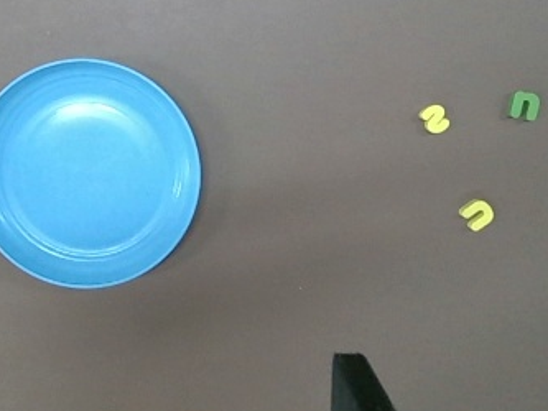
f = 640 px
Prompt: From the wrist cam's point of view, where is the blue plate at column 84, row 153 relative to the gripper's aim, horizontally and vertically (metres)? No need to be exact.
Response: 0.08 to the left / 0.00 up

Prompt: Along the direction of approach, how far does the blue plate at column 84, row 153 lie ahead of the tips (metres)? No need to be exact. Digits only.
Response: 0.40

